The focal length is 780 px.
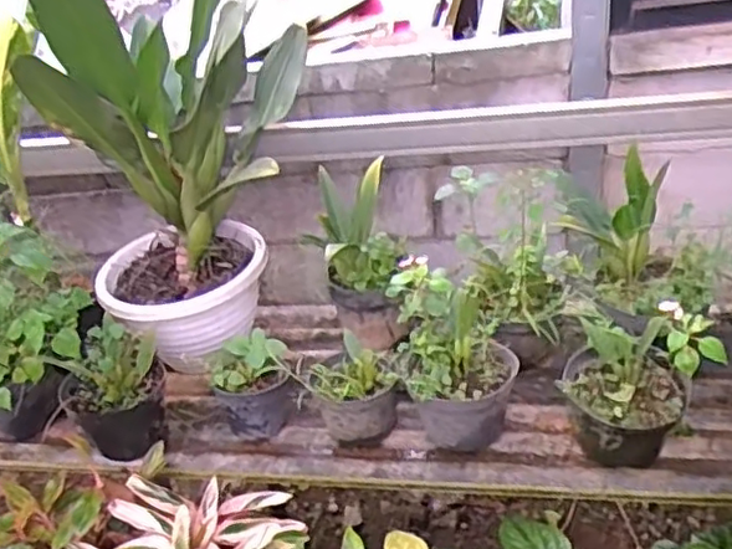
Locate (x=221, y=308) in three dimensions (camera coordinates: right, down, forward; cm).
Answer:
(-26.8, 6.4, 142.3)

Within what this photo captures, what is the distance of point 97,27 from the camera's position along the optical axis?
49.39 inches

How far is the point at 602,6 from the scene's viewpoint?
5.706 feet

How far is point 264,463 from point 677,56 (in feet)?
4.060

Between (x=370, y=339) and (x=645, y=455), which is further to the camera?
(x=370, y=339)

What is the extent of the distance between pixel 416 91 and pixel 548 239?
60.7 centimetres

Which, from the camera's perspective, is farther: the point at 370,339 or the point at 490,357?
the point at 370,339

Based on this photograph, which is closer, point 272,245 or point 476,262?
point 476,262

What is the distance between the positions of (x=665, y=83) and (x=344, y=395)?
42.43 inches

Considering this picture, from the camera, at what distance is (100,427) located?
1.319m

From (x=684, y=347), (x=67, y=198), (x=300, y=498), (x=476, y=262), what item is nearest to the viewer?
(x=684, y=347)

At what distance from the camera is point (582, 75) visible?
1.812 m

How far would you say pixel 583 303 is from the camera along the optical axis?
134.2 centimetres

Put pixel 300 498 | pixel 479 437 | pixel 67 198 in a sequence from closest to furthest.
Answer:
pixel 479 437, pixel 67 198, pixel 300 498

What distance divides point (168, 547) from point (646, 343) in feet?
2.796

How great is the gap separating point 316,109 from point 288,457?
0.930 metres

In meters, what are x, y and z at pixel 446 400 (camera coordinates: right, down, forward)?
(0.123, 0.196, 1.205)

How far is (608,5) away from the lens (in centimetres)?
173.8

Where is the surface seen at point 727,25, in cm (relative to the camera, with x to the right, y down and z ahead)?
(75.0, -51.7, 170.1)

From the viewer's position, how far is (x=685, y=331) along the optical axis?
112.5 cm

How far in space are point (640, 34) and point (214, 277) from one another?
1053 millimetres

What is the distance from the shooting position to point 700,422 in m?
1.285

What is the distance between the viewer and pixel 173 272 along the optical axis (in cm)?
151.8
